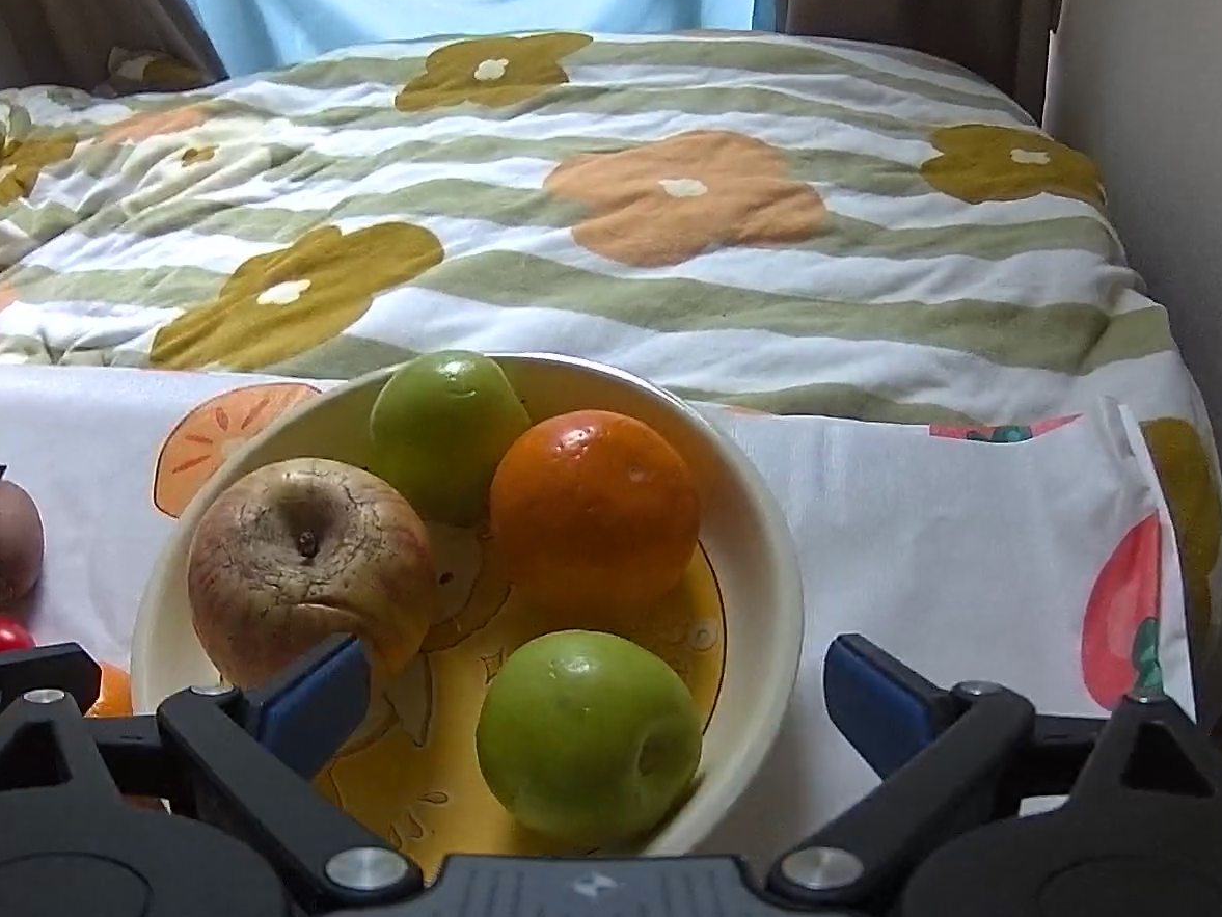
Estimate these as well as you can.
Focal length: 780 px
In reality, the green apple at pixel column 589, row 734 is 5 centimetres wide.
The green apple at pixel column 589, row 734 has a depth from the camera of 16 centimetres.
